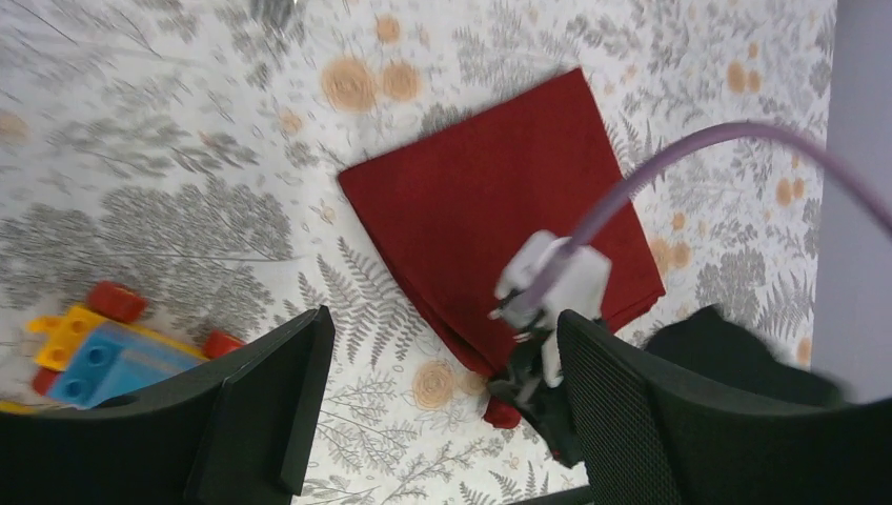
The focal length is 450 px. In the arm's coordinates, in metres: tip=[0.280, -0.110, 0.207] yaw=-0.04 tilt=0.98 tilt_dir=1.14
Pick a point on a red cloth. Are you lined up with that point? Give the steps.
Red cloth: pixel (503, 178)
Spot straight below the gripper: (311, 285)
Gap right in the picture ~ 0.159 m
Gap up in the picture ~ 0.087 m
Picture right, in the arm's axes = (cos(yaw), sin(yaw)) = (cos(-0.04), sin(-0.04)) = (0.999, -0.040)
Picture up, in the arm's axes = (-sin(yaw), cos(yaw)) = (0.040, 0.999)
Move = gap right * picture right + gap up * picture up = 0.159 * (0.999, -0.040) + 0.087 * (0.040, 0.999) = (0.162, 0.081) m
New position = tip + move = (0.280, -0.110) + (0.162, 0.081) = (0.442, -0.029) m
Length of the move = sqrt(0.162**2 + 0.081**2) = 0.181 m
Lined up (within 0.02 m)? 0.181 >= 0.02, so no
